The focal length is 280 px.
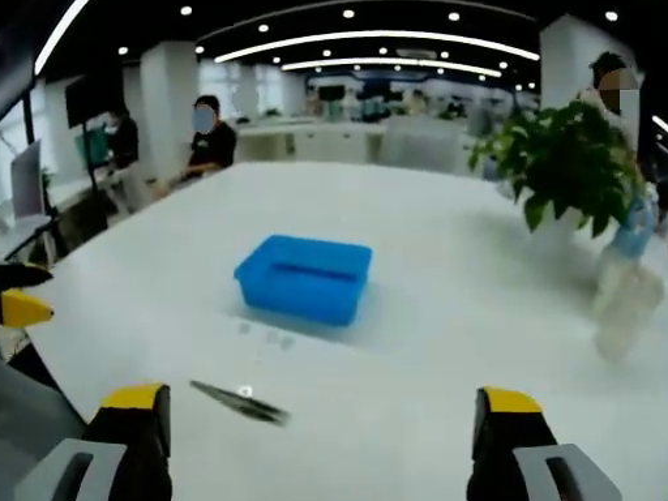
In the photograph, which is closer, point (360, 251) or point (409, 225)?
point (360, 251)

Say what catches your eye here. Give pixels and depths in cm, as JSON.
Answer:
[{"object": "tweezers", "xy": [239, 402], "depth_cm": 24.8}]

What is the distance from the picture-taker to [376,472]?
0.604 feet

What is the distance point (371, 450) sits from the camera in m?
0.205

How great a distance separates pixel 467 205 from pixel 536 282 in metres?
0.365

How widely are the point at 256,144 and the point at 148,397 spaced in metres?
3.947

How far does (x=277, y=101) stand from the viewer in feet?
16.528

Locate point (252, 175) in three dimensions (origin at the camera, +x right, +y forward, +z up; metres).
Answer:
(-0.323, 1.041, 0.300)

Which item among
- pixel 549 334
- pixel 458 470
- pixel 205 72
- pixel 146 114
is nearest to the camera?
pixel 458 470

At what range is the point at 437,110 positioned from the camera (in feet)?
14.858

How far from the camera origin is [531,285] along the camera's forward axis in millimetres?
404

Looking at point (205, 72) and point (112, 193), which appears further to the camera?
point (205, 72)

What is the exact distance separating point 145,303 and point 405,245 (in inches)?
19.19

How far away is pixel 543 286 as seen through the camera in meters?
0.399

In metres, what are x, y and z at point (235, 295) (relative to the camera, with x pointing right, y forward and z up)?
(-0.152, 0.405, -0.070)

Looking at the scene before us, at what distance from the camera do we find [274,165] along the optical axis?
1.181m

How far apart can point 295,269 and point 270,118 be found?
5306 millimetres

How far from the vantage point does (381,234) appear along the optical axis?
0.573 m
